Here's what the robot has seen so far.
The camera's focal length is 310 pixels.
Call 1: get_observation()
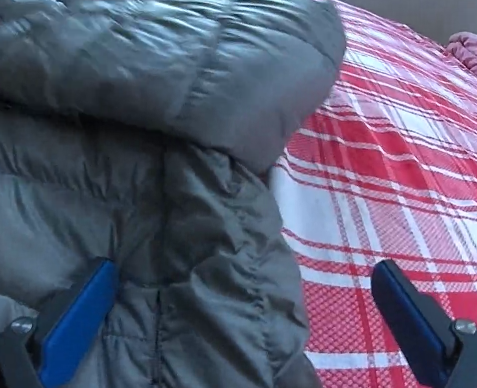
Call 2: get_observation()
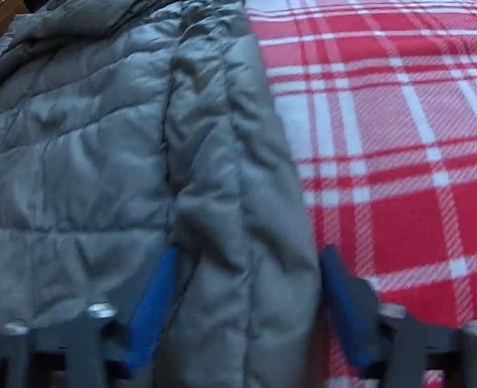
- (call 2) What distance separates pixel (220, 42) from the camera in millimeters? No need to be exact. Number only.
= 167
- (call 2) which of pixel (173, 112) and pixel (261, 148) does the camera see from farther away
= pixel (173, 112)
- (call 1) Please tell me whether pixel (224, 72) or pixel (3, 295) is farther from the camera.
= pixel (224, 72)
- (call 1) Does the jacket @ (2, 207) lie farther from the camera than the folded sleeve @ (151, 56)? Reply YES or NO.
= NO
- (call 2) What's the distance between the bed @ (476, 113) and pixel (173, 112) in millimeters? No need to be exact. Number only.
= 165
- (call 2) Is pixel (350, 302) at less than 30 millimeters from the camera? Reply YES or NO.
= NO
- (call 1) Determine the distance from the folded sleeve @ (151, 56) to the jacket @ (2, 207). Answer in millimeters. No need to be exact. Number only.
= 99
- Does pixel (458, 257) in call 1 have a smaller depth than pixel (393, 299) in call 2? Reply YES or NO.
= NO
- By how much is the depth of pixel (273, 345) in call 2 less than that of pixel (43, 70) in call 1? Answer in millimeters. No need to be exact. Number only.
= 29
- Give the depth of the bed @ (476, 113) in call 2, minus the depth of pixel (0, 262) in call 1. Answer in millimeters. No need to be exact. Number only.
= 35
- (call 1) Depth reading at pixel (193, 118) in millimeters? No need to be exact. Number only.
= 130
